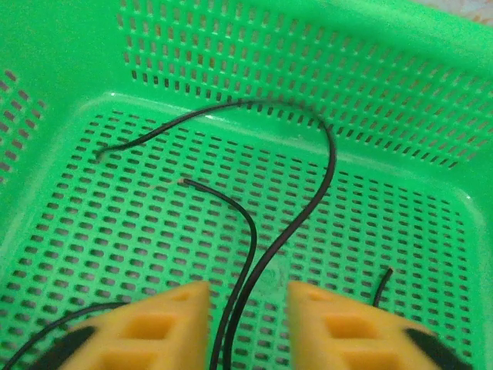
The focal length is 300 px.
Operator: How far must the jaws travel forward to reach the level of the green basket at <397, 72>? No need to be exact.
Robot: 11 centimeters
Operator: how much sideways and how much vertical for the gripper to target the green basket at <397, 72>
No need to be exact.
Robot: 8 centimeters to the right / 5 centimeters up
